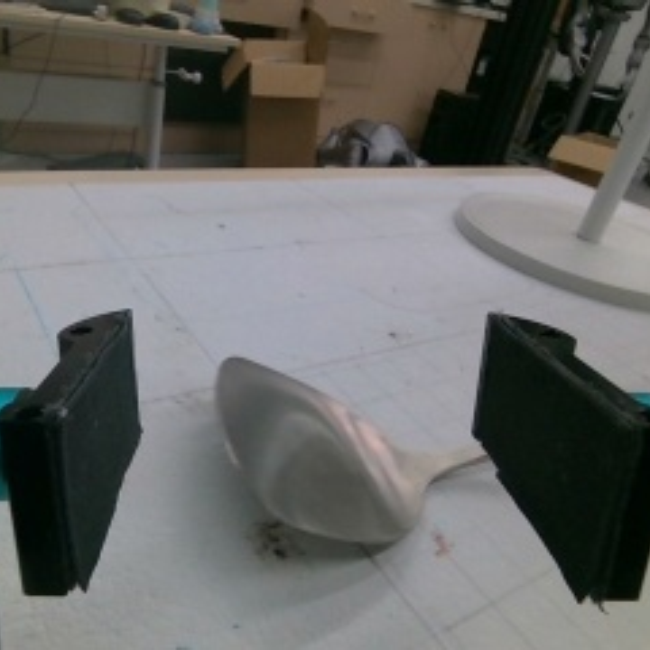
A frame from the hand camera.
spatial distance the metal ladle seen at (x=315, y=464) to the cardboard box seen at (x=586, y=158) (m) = 3.127
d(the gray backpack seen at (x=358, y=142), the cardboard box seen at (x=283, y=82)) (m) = 0.593
